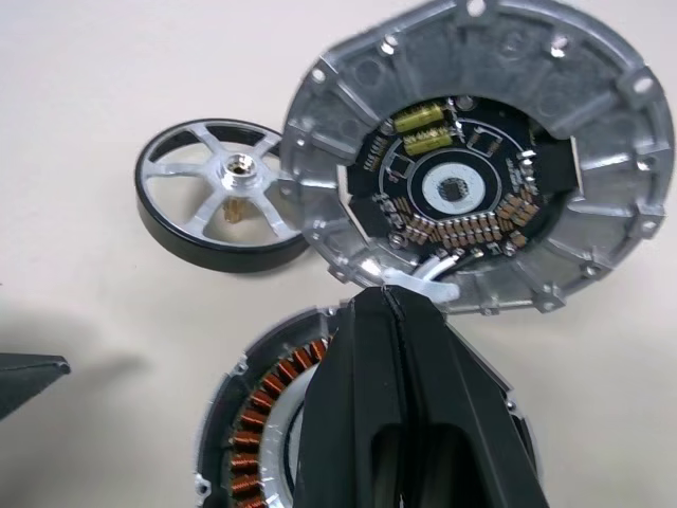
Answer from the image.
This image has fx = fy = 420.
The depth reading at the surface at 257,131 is 195 millimeters.
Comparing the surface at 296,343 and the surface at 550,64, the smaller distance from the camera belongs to the surface at 550,64.
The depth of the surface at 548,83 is 84 millimeters.
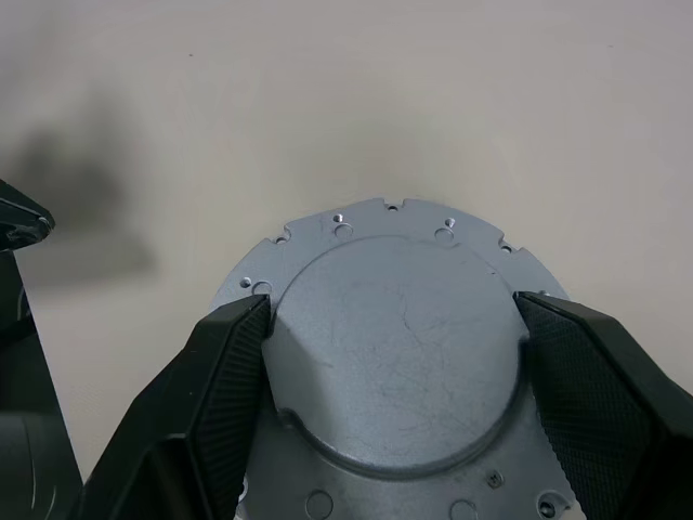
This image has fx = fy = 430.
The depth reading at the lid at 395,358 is 88 millimeters.
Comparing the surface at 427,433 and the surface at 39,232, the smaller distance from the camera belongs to the surface at 427,433.
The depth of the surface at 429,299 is 94 millimeters.
